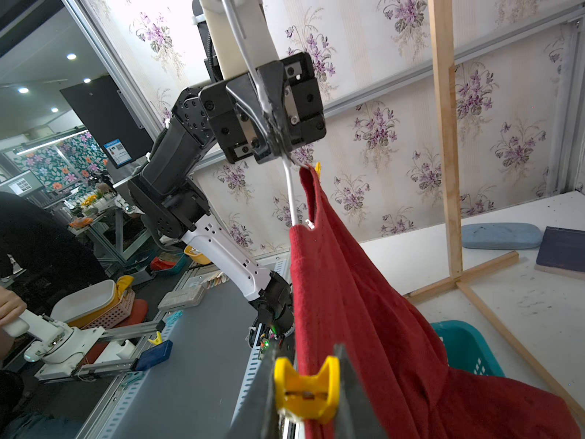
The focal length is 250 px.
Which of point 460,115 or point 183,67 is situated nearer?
point 460,115

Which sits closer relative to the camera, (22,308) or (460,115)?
(460,115)

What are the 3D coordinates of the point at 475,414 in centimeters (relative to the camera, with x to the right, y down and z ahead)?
(21.4, 21.2, 27.8)

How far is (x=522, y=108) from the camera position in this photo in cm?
57.4

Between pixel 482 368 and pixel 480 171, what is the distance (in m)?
0.54

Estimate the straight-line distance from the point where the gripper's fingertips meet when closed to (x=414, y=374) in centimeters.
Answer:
25.8

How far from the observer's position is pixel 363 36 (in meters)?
0.56

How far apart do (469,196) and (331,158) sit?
1.390 ft

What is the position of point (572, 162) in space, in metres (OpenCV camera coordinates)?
(0.718, -0.137, 0.591)

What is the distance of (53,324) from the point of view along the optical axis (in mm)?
851

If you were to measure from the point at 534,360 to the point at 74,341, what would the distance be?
1.23 metres

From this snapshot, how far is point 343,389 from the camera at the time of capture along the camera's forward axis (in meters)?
0.07

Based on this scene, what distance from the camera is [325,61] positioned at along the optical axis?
0.59 m

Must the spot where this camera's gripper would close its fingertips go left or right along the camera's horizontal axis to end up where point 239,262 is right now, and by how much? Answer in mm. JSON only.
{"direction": "left", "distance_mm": 115}

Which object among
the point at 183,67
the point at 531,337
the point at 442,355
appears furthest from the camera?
the point at 183,67

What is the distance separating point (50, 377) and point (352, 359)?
1.12m

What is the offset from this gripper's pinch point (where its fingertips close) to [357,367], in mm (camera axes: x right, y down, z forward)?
(39, 43, 69)

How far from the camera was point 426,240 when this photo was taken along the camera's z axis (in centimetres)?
66.4

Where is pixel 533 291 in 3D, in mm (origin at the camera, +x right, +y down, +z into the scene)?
(469, 131, 456)

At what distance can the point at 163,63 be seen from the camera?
0.65 metres

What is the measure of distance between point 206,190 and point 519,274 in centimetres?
85.8

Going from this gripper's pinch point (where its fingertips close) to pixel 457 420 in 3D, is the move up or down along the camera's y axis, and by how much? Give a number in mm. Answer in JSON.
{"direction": "down", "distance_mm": 167}

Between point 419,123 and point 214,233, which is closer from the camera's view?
point 214,233

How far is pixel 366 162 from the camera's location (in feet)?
2.33

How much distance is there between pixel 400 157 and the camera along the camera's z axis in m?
0.69

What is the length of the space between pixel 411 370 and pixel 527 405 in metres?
0.13

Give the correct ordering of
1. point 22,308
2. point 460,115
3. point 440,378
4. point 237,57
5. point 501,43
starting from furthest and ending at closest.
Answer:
point 22,308
point 460,115
point 501,43
point 440,378
point 237,57
